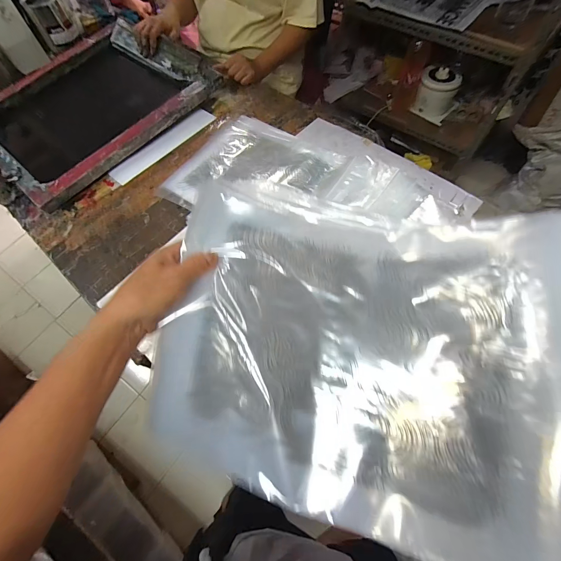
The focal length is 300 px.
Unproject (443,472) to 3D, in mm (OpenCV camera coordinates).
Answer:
(141, 166, 263)

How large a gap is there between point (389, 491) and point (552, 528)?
11.3cm

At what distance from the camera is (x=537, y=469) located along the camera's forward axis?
0.231 meters

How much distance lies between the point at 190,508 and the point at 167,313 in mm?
1153

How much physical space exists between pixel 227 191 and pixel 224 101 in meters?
0.702

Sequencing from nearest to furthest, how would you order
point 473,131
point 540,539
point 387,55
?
1. point 540,539
2. point 473,131
3. point 387,55

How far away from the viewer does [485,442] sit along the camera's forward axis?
0.251m

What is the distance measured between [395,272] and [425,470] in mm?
185

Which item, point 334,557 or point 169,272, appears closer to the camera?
point 169,272

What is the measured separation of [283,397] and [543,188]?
68.88 inches

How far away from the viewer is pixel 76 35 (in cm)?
103.4

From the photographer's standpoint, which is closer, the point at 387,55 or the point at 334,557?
the point at 334,557

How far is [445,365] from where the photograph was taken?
278 millimetres

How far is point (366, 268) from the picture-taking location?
334 mm

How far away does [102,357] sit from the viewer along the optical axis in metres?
0.279

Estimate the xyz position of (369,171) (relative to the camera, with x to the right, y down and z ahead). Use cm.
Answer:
(18.3, -22.5, 62.7)

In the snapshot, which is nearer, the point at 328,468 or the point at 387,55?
the point at 328,468

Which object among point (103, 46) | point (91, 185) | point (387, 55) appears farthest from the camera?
point (387, 55)

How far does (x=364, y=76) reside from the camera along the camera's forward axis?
166.8 centimetres

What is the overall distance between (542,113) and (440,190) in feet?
3.574

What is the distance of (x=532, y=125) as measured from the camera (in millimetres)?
1359

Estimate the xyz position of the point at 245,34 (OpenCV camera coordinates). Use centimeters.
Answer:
(-11.6, -80.4, 99.3)

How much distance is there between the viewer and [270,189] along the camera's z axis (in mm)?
427
